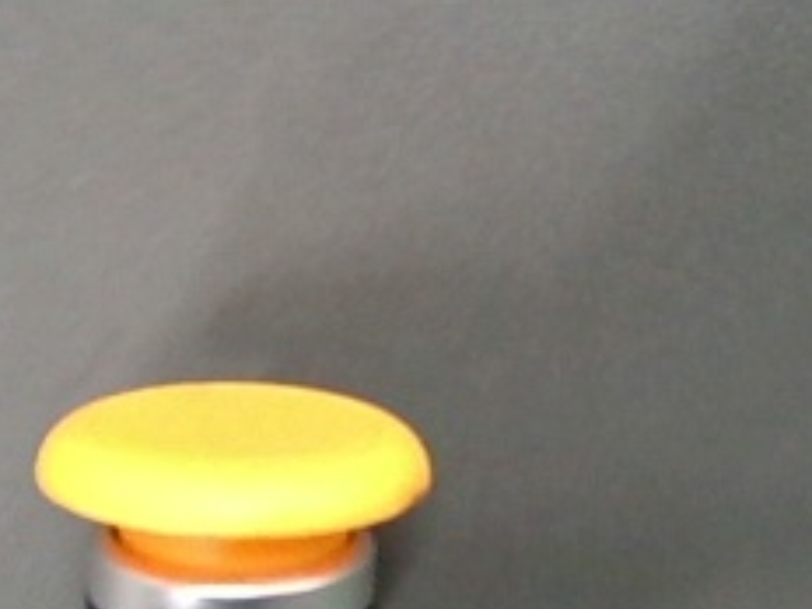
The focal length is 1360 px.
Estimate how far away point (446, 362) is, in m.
0.170
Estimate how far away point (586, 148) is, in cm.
16.6
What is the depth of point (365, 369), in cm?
17.0
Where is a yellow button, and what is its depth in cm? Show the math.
Pixel: (194, 467)
Opposite edges: (36, 477), (428, 477)
Apparent span = 428 - 36 = 392 px
Physical span ≈ 3.8 cm
Depth = focal length · physical span / apparent span = 1360 · 3.8 / 392 = 13.2 cm
